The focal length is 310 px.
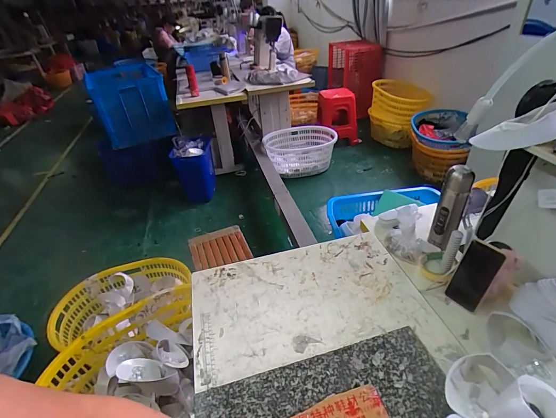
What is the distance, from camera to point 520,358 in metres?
0.587

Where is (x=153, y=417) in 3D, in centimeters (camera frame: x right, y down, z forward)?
(-15.2, 25.4, 37.5)

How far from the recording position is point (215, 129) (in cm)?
264.5

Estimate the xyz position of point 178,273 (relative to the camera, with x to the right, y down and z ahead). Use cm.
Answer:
(-52.7, 34.3, 163.3)

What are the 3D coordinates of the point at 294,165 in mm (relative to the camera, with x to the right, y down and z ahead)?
(139, -371, 2635)

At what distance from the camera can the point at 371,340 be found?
0.631 metres

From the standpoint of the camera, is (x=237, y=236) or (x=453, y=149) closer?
(x=237, y=236)

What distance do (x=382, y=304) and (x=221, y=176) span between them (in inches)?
87.08

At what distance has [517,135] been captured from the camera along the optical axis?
1.981 ft

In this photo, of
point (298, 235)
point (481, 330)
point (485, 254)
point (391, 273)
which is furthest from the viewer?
point (298, 235)

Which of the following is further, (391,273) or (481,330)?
(391,273)

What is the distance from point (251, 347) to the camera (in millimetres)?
657

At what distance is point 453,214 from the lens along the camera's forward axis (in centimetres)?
80.3

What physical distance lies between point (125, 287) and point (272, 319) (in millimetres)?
1152

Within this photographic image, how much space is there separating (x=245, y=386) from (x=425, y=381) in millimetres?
329

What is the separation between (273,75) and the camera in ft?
7.967

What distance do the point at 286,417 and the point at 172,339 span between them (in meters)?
0.618

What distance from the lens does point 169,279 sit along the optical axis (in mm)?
1643

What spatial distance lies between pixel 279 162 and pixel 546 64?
2013mm

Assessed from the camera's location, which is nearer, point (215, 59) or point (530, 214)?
point (530, 214)

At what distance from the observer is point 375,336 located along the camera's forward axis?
64.1 centimetres

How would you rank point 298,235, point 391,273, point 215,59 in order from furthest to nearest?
point 215,59 > point 298,235 > point 391,273

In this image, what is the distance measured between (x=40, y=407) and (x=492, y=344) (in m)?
0.758
